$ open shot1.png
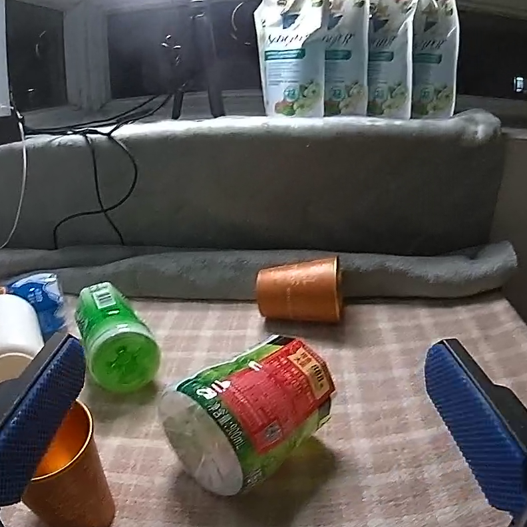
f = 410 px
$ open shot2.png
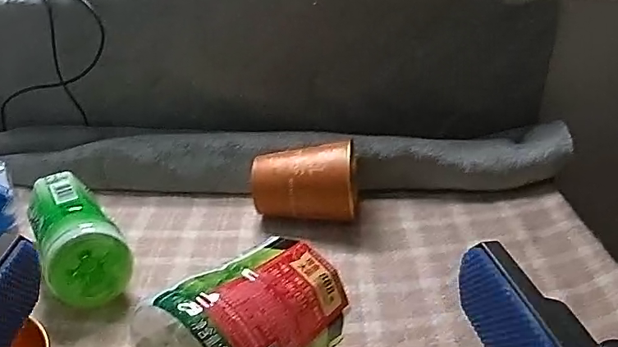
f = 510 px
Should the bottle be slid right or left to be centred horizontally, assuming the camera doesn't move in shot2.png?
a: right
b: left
a
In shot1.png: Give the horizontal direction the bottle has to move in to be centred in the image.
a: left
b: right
b
